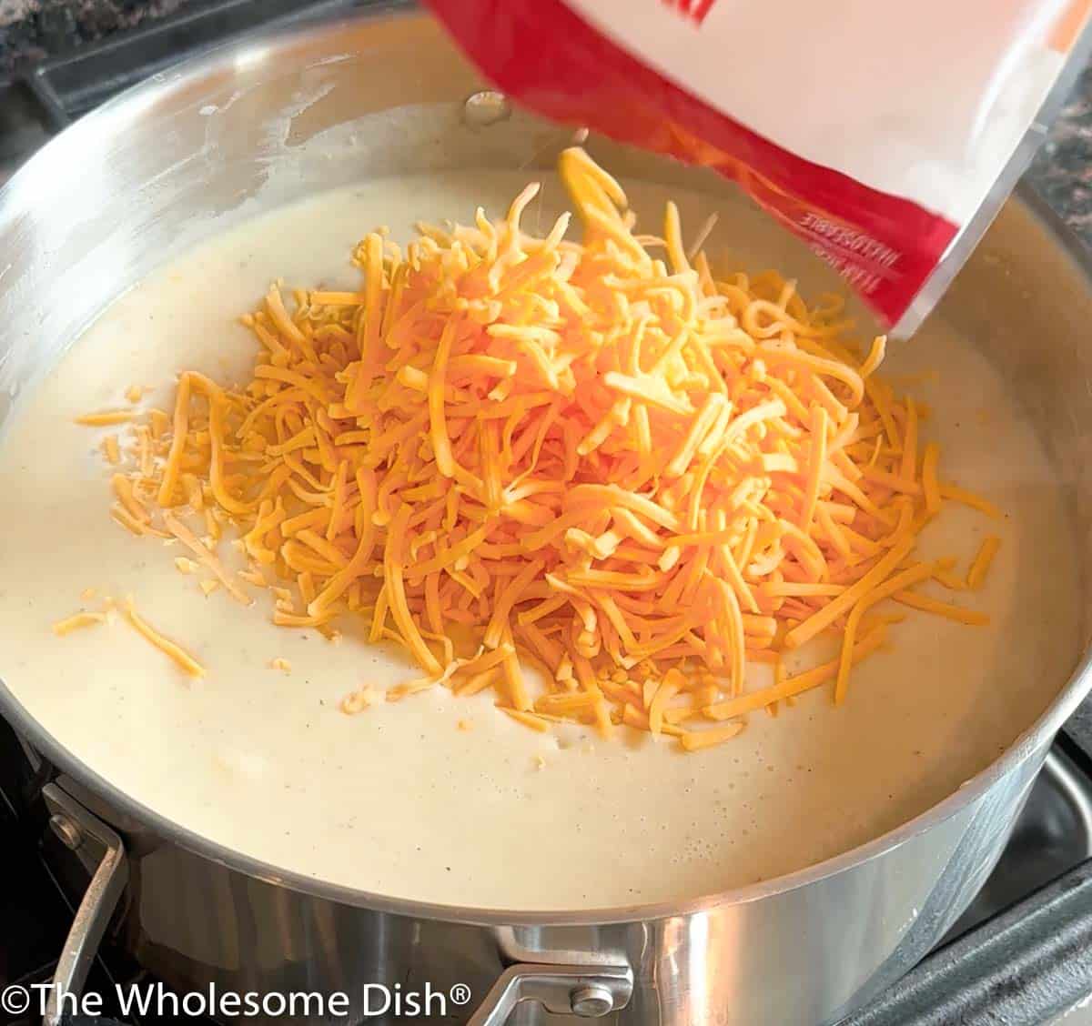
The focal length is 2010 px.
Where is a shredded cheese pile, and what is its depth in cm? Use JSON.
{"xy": [561, 469], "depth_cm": 48.1}
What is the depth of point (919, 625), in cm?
49.9
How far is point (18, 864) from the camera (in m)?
0.476
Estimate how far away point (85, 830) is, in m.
0.411
